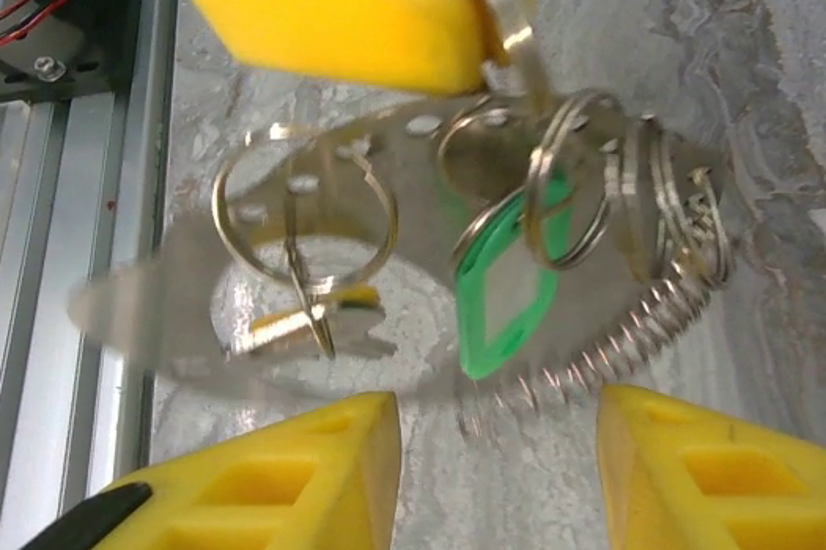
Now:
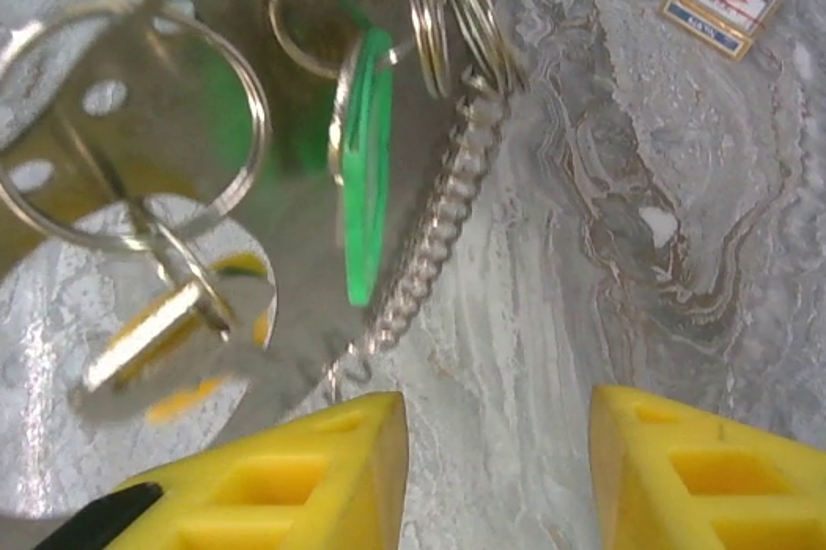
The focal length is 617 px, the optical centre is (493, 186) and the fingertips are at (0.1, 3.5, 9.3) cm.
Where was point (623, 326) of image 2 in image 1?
[790, 339]
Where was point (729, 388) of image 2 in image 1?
out of view
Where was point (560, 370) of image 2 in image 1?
[720, 382]
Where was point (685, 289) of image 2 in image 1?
out of view
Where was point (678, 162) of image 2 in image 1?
out of view
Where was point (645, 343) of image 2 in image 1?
[816, 359]
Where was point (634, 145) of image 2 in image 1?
[804, 139]
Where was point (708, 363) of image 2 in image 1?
out of view
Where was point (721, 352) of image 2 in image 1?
out of view
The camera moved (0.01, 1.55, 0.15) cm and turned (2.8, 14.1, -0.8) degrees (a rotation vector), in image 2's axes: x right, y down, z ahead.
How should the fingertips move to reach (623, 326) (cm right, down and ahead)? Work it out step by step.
In image 1: (790, 339)
Lens distortion: small
Without the rotation = (790, 339) rotated by (-2.8, -14.1, 0.8) degrees = (620, 361)
Shift in y = 361 - 326 = 35 px
Pixels from centre = 361 - 186 = 175 px
Depth = (focal length * move down - pixels from centre * move ahead) / shift = (617 * 1.55 - 175 * 0.15) / 35 = (956.35 - 26.25) / 35 = 930.1 / 35 = 26.6 cm
Right of the camera = (x - centre x) * depth / focal length = (623 - 493) * 26.6 / 617 = 5.6 cm
Down from the camera = (y - centre y) * depth / focal length = (326 - 186) * 26.6 / 617 = 6.0 cm
From the fingertips = (right, down, depth) - fingertips = (5.6, 6.0, 26.6) - (0.1, 3.5, 9.3) = (5.5, 2.5, 17.3) cm
Between the fingers? no
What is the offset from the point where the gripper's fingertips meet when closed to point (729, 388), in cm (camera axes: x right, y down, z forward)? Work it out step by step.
In image 1: out of view, so can't triangulate
Depth: about 25.5 cm
Right of the camera: about 9.8 cm
Down from the camera: about 8.5 cm
From the fingertips = (right, down, depth) - fingertips = (9.8, 8.5, 25.5) - (0.1, 3.5, 9.3) = (9.7, 5.0, 16.2) cm
Between the fingers? no
